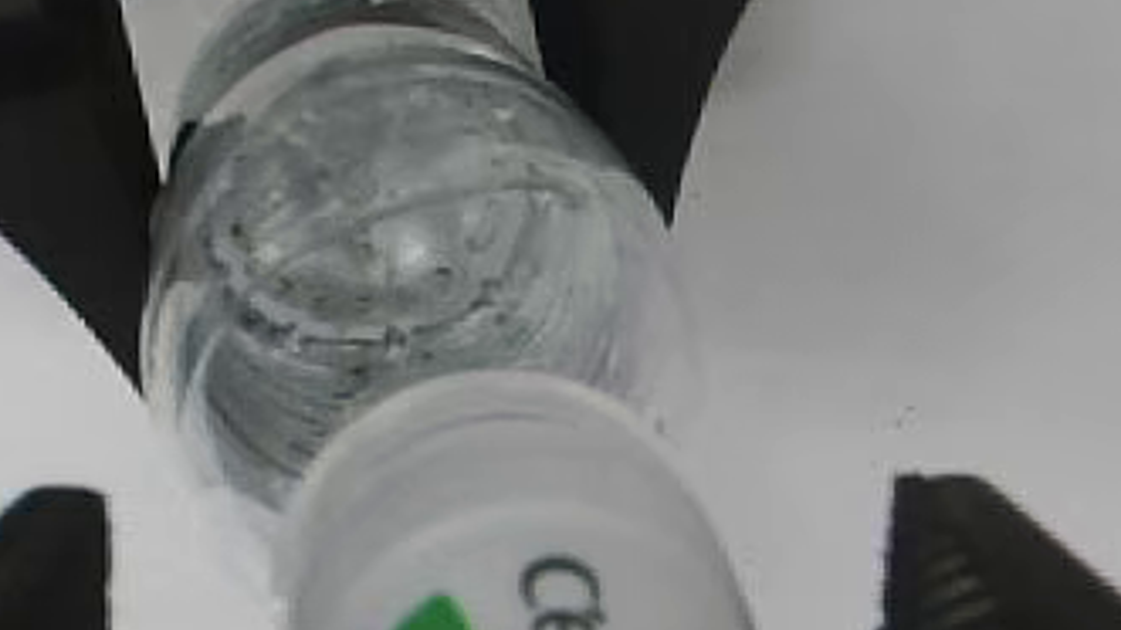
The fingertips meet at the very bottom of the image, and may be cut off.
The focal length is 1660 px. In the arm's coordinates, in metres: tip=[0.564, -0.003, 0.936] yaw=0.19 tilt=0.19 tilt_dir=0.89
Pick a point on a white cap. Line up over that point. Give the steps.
White cap: at (506, 580)
Spot straight below the gripper: (510, 612)
Error right in the picture: about -0.003 m
Error up in the picture: about 0.012 m
Picture right, in the arm's axes = (cos(yaw), sin(yaw)) = (cos(0.19), sin(0.19)) = (0.982, 0.189)
Picture up, in the arm's axes = (-sin(yaw), cos(yaw)) = (-0.189, 0.982)
Move = error right * picture right + error up * picture up = -0.003 * (0.982, 0.189) + 0.012 * (-0.189, 0.982) = (-0.005, 0.011) m
Target = tip + move = (0.564, -0.003) + (-0.005, 0.011) = (0.559, 0.008) m
Distance to move = sqrt((-0.005)^2 + 0.011^2) = 0.012 m
Lined up already (within 0.02 m)? 0.012 < 0.02, so yes
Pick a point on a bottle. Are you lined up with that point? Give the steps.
Bottle: at (418, 350)
Spot straight below the gripper: (510, 612)
Error right in the picture: about -0.003 m
Error up in the picture: about 0.010 m
Picture right, in the arm's axes = (cos(yaw), sin(yaw)) = (cos(0.19), sin(0.19)) = (0.982, 0.189)
Picture up, in the arm's axes = (-sin(yaw), cos(yaw)) = (-0.189, 0.982)
Move = error right * picture right + error up * picture up = -0.003 * (0.982, 0.189) + 0.010 * (-0.189, 0.982) = (-0.005, 0.009) m
Target = tip + move = (0.564, -0.003) + (-0.005, 0.009) = (0.559, 0.006) m
Distance to move = sqrt((-0.005)^2 + 0.009^2) = 0.010 m
Lined up (within 0.02 m)? 0.010 < 0.02, so yes
